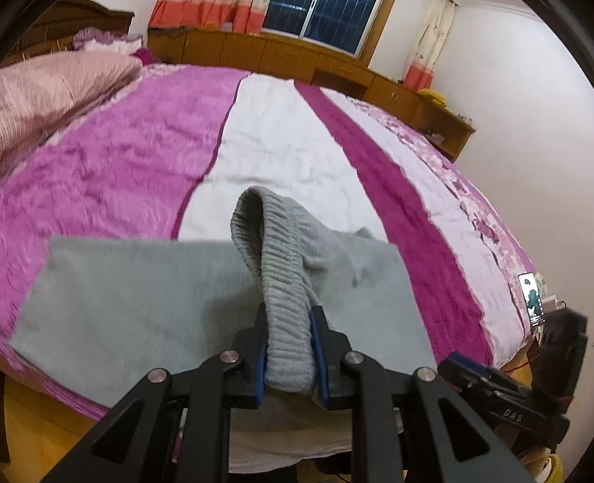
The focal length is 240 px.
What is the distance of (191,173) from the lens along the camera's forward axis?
0.329 metres

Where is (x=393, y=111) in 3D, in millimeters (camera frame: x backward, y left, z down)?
(-2109, -1044, -1393)

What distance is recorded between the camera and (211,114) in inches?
19.95

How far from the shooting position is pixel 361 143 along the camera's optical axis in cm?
64.5

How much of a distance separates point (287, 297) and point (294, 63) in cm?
242.3

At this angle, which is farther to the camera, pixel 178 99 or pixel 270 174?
pixel 178 99

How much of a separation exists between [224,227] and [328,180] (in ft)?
0.748

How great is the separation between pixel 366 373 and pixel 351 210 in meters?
0.322

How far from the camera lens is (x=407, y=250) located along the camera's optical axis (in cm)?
34.0

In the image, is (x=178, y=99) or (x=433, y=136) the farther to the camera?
(x=433, y=136)

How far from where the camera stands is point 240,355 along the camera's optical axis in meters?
0.074

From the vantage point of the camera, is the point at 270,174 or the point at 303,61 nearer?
the point at 270,174

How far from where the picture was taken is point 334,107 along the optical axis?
3.080 ft

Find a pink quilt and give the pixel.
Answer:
[38, 102]

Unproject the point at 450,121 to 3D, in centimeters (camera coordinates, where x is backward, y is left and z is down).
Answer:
(-176.0, -153.0, -119.1)

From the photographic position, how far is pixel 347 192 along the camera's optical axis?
0.402 metres

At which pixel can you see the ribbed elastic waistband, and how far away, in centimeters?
[283,296], 10.4 centimeters

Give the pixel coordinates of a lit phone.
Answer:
(532, 300)

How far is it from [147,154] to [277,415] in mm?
417

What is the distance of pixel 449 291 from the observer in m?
0.311
